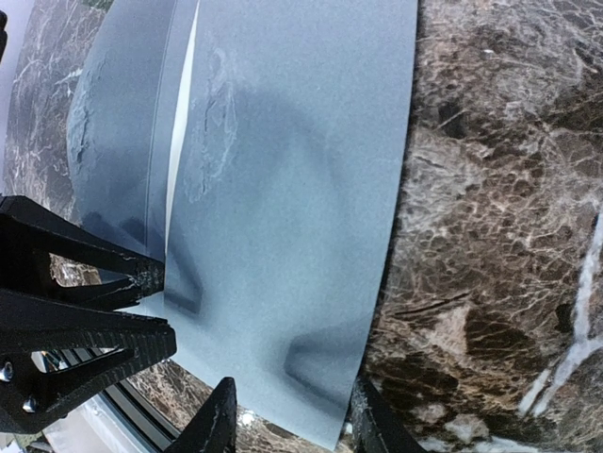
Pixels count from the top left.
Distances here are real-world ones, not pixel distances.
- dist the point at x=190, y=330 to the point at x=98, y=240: 0.05 meters
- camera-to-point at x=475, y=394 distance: 0.08 meters
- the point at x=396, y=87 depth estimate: 0.08 meters
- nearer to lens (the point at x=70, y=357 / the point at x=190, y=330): the point at x=190, y=330
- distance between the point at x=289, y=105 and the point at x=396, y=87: 0.03 meters
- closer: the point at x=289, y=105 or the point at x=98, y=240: the point at x=289, y=105
